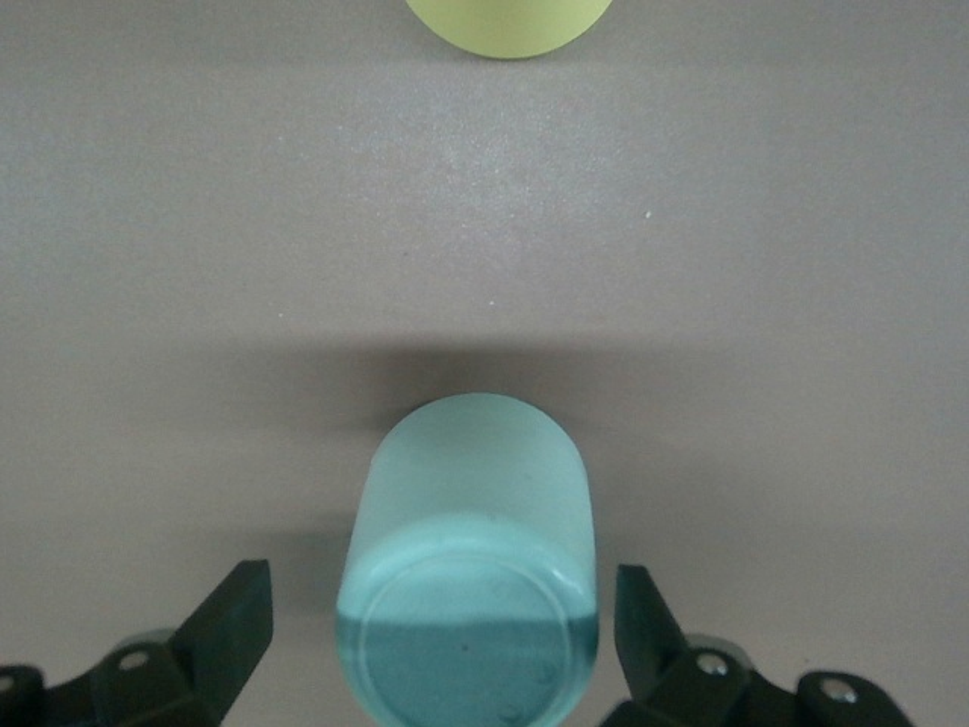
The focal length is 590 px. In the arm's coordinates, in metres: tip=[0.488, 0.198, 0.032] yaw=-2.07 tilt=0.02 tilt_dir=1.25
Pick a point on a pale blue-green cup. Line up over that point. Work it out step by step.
Pale blue-green cup: at (471, 530)
Going straight down, the gripper lands at: (449, 579)
Gap right in the image ~ 0.008 m
Gap up in the image ~ 0.032 m
Image right, in the arm's axes = (cos(yaw), sin(yaw)) = (cos(-2.07), sin(-2.07)) = (-0.479, -0.878)
Image up, in the arm's axes = (-sin(yaw), cos(yaw)) = (0.878, -0.479)
Move = gap right * image right + gap up * image up = 0.008 * (-0.479, -0.878) + 0.032 * (0.878, -0.479) = (0.024, -0.022) m
New position = tip + move = (0.488, 0.198) + (0.024, -0.022) = (0.512, 0.176) m
Distance to move = sqrt(0.024**2 + (-0.022)**2) = 0.033 m
Lined up before moving (within 0.02 m)? 0.033 >= 0.02, so no
